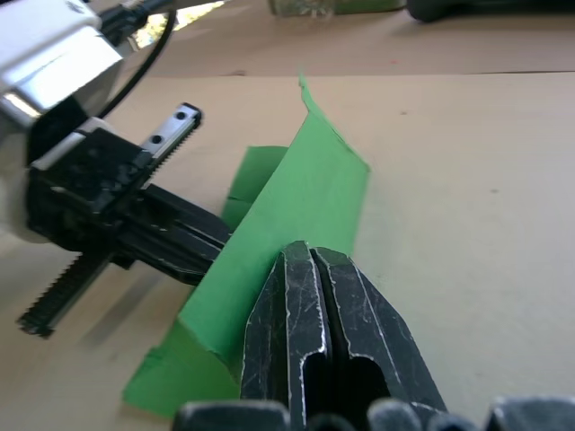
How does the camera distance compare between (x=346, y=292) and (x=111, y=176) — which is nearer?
(x=346, y=292)

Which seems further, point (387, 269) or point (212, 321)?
point (387, 269)

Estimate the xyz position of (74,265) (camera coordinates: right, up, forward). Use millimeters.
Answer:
(-89, -22, 145)

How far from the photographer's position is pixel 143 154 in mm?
139

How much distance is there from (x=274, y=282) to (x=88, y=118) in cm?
11.2

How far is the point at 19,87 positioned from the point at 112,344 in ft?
0.322

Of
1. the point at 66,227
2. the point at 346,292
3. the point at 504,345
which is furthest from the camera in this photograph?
the point at 66,227

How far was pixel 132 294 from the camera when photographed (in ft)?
0.517

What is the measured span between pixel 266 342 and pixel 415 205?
106 millimetres

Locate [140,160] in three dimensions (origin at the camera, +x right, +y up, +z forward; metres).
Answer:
(-0.058, 0.021, 0.137)

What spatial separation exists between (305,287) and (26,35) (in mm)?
102

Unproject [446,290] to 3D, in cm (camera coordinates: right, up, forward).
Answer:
(5.2, -2.5, 11.4)

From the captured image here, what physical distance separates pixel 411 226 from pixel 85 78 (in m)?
0.125

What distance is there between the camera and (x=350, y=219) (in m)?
0.146

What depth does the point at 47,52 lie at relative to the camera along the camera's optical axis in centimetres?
9.9

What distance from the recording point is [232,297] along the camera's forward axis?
0.286ft

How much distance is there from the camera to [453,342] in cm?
10.1

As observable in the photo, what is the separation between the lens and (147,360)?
0.128 metres

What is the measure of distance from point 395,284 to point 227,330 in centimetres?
6.6

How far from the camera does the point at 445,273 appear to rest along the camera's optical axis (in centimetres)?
11.9

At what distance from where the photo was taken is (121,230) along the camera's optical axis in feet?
0.473

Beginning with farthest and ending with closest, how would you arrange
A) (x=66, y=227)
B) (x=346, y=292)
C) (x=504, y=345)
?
(x=66, y=227) → (x=504, y=345) → (x=346, y=292)

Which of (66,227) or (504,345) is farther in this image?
(66,227)
